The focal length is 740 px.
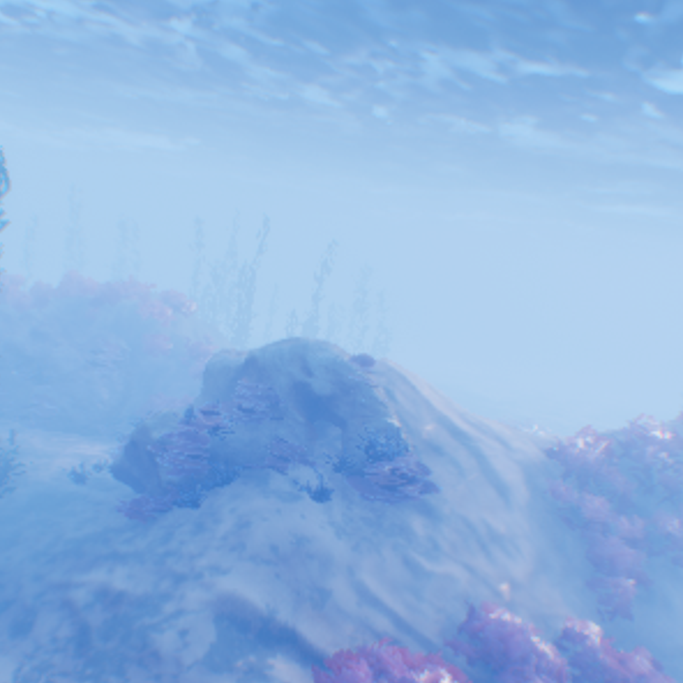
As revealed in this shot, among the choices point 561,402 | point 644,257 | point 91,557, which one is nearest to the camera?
point 91,557

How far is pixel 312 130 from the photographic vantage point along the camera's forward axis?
38282mm

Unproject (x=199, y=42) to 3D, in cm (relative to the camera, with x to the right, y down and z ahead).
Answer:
(-479, -961, 2534)

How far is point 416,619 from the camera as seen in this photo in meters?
11.8

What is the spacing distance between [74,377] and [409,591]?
600 inches

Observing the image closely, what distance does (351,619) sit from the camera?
36.9 feet

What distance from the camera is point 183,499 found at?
13.0 metres

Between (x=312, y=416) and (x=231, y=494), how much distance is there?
106 inches

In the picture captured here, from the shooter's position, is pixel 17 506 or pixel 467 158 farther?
pixel 467 158

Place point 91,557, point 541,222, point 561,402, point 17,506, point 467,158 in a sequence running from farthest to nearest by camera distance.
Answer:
point 541,222 → point 561,402 → point 467,158 → point 17,506 → point 91,557

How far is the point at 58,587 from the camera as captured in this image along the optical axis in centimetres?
1189

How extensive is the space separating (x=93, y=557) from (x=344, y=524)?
453 cm

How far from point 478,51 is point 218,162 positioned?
40.4 meters

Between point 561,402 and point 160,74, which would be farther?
point 561,402

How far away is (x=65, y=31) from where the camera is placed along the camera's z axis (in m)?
26.5

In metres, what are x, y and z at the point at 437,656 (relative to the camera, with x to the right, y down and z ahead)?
(1.44, 4.86, 10.95)

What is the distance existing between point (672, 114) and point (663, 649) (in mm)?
17470

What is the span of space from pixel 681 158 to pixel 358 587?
2573cm

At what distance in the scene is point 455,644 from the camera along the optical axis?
11.3 meters

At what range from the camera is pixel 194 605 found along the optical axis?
430 inches

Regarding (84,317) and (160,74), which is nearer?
(84,317)

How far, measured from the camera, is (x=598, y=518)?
50.8 ft

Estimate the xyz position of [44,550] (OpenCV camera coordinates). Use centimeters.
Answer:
(-562, 397, 1313)
